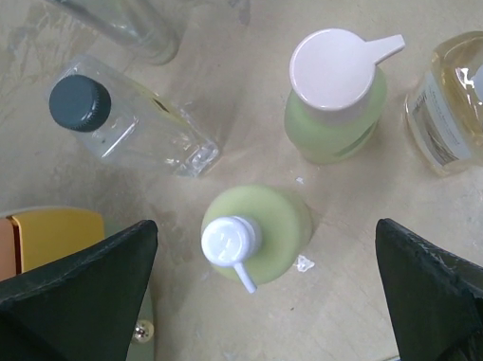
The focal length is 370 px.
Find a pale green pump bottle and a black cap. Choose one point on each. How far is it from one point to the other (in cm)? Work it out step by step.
Pale green pump bottle: at (336, 99), depth ≈ 20.3 cm
Black cap: at (79, 101), depth ≈ 22.9 cm
Gap across the image ≈ 15.7 cm
Depth gap = 22.9 - 20.3 = 2.6 cm
Straight-line distance = √(gap across the image² + depth gap²) = √(15.7² + 2.6²) = 15.9 cm
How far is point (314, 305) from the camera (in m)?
0.37
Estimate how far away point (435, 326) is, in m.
0.09
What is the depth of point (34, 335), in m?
0.07
